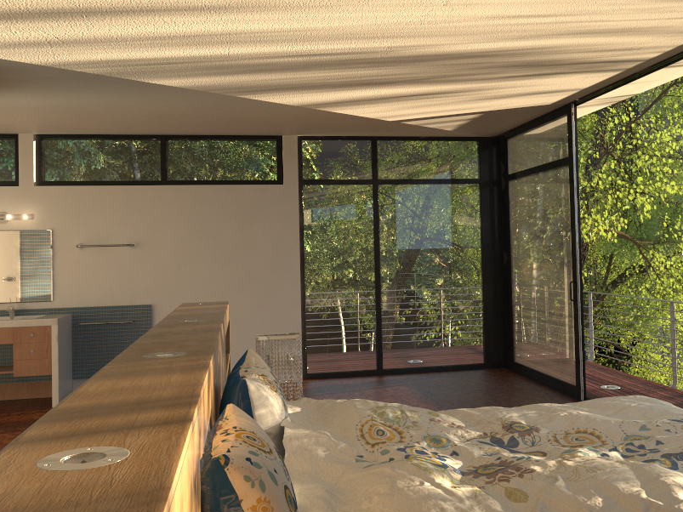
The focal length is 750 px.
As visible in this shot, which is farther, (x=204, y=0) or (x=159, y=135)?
(x=159, y=135)

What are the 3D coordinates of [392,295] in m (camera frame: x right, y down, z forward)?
(0.53, 0.41, 7.85)

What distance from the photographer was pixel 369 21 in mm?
2709

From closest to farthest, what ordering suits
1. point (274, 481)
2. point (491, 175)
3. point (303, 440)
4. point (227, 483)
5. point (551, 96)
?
1. point (227, 483)
2. point (274, 481)
3. point (303, 440)
4. point (551, 96)
5. point (491, 175)

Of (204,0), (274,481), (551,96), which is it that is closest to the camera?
(274,481)

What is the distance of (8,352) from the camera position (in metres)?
7.27

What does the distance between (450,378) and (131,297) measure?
3.20 metres

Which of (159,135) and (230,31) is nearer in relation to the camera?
(230,31)

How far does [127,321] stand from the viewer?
7396 mm

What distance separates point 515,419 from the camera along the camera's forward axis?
2965 millimetres

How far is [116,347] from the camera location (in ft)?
24.2

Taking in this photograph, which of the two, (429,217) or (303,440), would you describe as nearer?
(303,440)

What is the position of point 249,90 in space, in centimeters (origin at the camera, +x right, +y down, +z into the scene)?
(-43, -78, 358)

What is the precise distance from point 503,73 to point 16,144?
5070mm

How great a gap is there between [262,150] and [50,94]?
407 centimetres

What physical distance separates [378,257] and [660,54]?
12.9 ft

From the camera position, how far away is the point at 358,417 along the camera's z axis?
2780 millimetres

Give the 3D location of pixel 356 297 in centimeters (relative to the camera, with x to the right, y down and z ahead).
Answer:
(16, 42, 780)

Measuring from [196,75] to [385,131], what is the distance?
3894 millimetres

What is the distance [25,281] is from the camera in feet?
23.9

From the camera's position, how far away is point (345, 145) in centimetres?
778

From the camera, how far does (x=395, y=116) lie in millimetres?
5255

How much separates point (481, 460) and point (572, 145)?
4.24 meters
